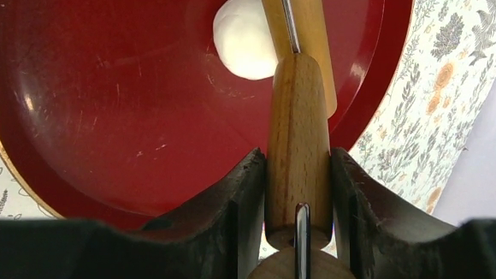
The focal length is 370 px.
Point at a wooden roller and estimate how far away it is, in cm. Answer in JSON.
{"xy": [297, 179], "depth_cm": 12.0}
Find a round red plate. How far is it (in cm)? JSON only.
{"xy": [126, 121], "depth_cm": 22.6}
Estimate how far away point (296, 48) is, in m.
0.17
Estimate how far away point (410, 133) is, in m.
0.49
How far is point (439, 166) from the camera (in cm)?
62.5
